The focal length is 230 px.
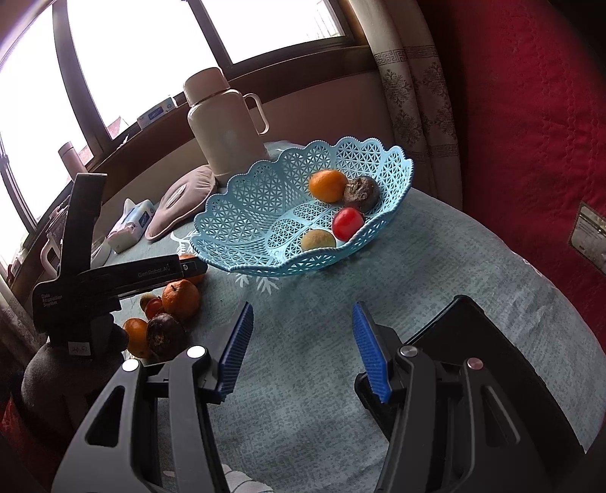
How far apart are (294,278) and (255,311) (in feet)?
0.142

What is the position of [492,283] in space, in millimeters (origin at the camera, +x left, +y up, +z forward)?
(-131, -23, 116)

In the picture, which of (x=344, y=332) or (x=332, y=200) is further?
(x=332, y=200)

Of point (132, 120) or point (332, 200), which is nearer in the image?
point (332, 200)

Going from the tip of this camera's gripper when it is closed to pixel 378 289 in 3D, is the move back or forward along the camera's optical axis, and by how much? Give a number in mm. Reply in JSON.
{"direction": "forward", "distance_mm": 26}

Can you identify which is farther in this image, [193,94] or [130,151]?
[130,151]

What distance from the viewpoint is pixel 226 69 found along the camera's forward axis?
0.591 m

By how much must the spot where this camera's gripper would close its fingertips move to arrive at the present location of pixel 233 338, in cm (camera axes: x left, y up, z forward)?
(2.9, 0.0, -4.1)

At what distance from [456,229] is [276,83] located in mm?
700

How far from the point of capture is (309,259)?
136mm

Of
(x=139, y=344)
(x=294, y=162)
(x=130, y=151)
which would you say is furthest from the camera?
(x=130, y=151)

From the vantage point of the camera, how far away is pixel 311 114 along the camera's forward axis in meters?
0.694

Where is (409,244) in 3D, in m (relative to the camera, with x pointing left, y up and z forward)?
(-0.088, 0.004, 0.173)

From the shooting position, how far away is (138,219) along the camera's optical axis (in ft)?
1.433

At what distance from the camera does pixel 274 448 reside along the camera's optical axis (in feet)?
0.313

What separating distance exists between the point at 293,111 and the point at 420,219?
655 mm

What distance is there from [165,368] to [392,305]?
133 mm

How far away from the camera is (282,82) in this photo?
0.604 meters

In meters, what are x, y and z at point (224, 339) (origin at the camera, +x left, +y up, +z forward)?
(0.031, -0.037, 0.086)

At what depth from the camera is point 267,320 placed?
17.6 centimetres

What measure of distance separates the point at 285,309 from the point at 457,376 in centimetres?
13.4

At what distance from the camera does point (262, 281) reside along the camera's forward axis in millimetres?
210

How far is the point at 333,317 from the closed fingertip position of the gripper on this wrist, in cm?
3.6

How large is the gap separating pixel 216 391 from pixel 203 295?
0.177 meters

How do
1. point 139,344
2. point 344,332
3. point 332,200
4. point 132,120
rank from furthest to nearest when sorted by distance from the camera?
1. point 132,120
2. point 332,200
3. point 139,344
4. point 344,332

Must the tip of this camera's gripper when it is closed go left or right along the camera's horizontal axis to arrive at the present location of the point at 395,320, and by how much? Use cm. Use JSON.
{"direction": "right", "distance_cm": 5.8}

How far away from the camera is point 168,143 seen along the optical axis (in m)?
0.563
